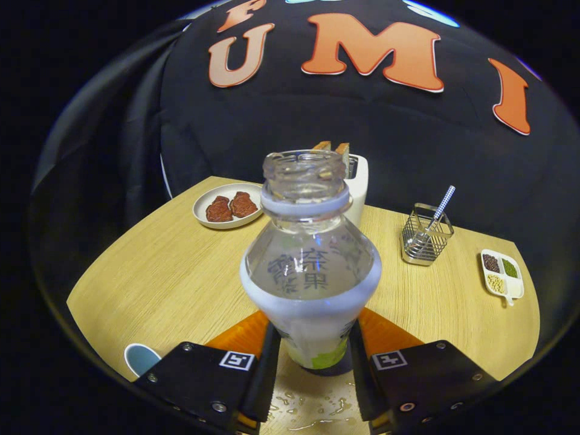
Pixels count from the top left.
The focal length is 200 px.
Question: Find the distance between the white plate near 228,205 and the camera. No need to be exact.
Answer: 0.48 meters

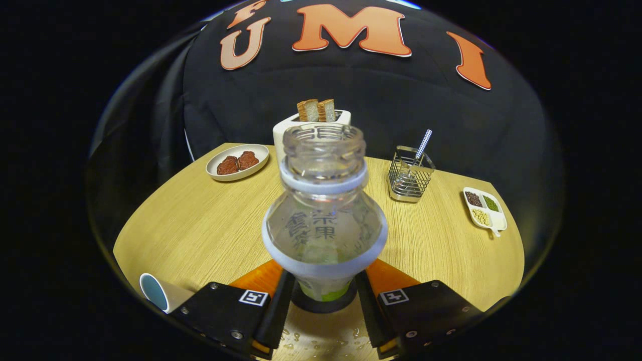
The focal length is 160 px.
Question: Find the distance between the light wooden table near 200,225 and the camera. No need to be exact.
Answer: 0.23 meters

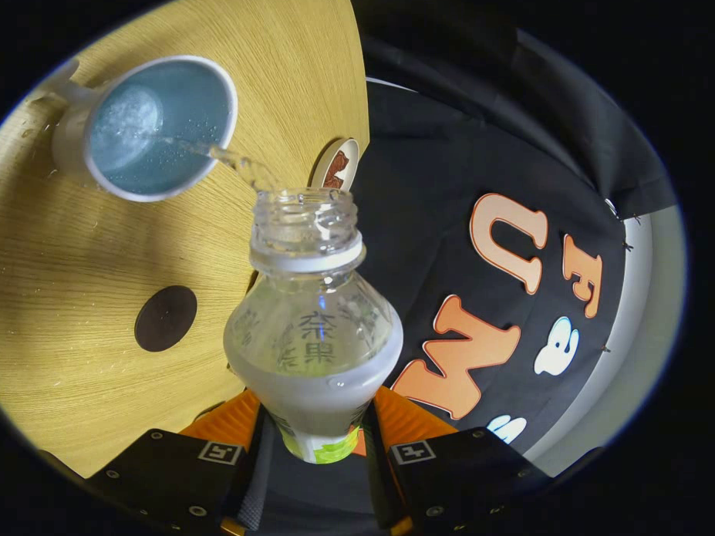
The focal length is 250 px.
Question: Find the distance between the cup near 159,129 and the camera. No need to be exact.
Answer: 0.10 meters

